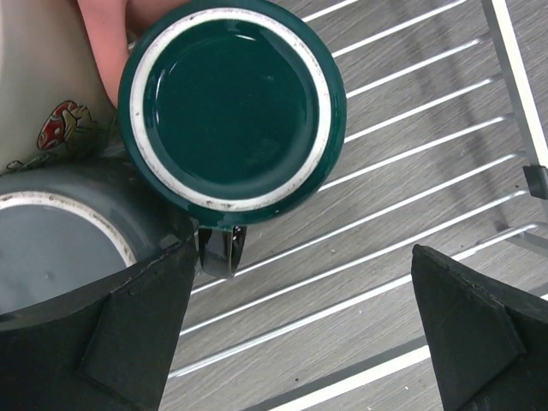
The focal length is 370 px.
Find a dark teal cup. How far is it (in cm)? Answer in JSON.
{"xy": [231, 103], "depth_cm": 12.8}
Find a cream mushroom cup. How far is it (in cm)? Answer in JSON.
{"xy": [14, 86], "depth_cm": 10.8}
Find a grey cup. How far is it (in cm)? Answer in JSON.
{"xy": [23, 248], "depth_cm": 12.9}
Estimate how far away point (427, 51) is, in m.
0.252
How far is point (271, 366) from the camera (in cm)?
28.7
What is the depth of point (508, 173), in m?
0.271
